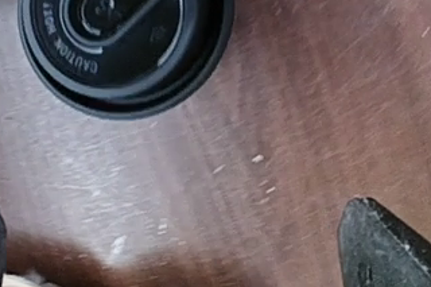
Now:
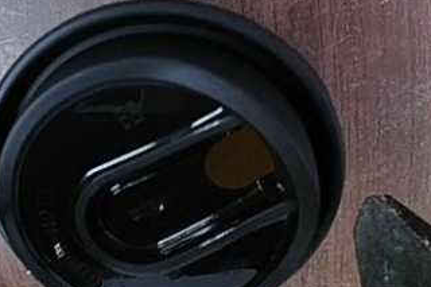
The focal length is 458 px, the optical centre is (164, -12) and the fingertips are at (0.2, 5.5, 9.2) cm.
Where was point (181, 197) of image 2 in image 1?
out of view
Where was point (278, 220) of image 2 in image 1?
out of view
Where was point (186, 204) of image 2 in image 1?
out of view
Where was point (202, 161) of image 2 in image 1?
out of view
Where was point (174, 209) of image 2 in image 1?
[120, 3]
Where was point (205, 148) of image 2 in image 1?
out of view
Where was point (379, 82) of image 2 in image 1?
out of view
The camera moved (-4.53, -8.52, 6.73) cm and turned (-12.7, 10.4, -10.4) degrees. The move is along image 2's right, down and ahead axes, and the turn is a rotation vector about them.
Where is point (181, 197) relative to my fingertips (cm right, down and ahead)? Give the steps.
Same point in image 1: out of view, so can't triangulate
Depth by eye ≈ 9.0 cm
Right of the camera ≈ 0.4 cm
Down from the camera ≈ 4.4 cm
Offset = (right, down, depth) − fingertips = (0.4, 4.4, 9.0) − (0.2, 5.5, 9.2) = (0.2, -1.1, -0.2) cm
Would the fingertips close on that exact spot? maybe
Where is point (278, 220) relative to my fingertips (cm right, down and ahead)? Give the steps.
Same point in image 1: out of view, so can't triangulate
Depth by eye ≈ 8.7 cm
Right of the camera ≈ 2.4 cm
Down from the camera ≈ 4.9 cm
Offset = (right, down, depth) − fingertips = (2.4, 4.9, 8.7) − (0.2, 5.5, 9.2) = (2.2, -0.6, -0.5) cm
Would the fingertips close on that exact spot? maybe
